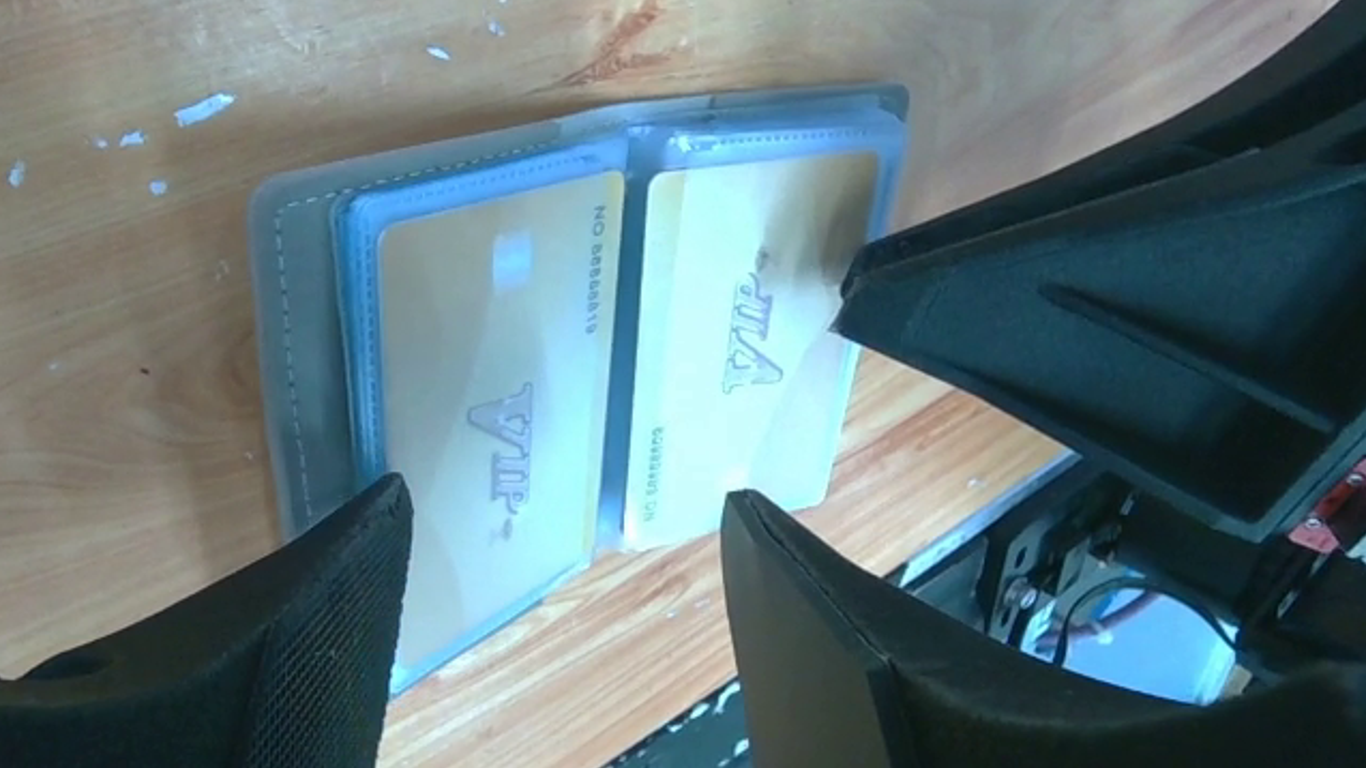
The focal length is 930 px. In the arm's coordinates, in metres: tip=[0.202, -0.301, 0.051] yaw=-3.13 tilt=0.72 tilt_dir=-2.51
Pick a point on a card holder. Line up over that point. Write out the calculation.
Card holder: pixel (545, 286)
Spot straight below the gripper: (499, 444)
Offset right in the picture: about 0.010 m
Offset up in the picture: about 0.027 m
Picture right, in the arm's axes = (cos(yaw), sin(yaw)) = (cos(-3.13), sin(-3.13)) = (-1.000, -0.012)
Picture up, in the arm's axes = (-sin(yaw), cos(yaw)) = (0.012, -1.000)
Move = offset right * picture right + offset up * picture up = 0.010 * (-1.000, -0.012) + 0.027 * (0.012, -1.000) = (-0.010, -0.027) m
New position = tip + move = (0.202, -0.301) + (-0.010, -0.027) = (0.192, -0.328) m
Length of the move = sqrt((-0.010)^2 + (-0.027)^2) = 0.029 m
Lined up to begin with (within 0.02 m)? 0.029 >= 0.02, so no
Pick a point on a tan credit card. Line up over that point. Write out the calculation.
Tan credit card: pixel (753, 228)
Spot straight below the gripper: (499, 444)
Offset right in the picture: about 0.059 m
Offset up in the picture: about 0.028 m
Picture right, in the arm's axes = (cos(yaw), sin(yaw)) = (cos(-3.13), sin(-3.13)) = (-1.000, -0.012)
Picture up, in the arm's axes = (-sin(yaw), cos(yaw)) = (0.012, -1.000)
Move = offset right * picture right + offset up * picture up = 0.059 * (-1.000, -0.012) + 0.028 * (0.012, -1.000) = (-0.059, -0.029) m
New position = tip + move = (0.202, -0.301) + (-0.059, -0.029) = (0.143, -0.330) m
Length of the move = sqrt((-0.059)^2 + (-0.029)^2) = 0.066 m
Lined up to begin with (within 0.02 m)? 0.066 >= 0.02, so no
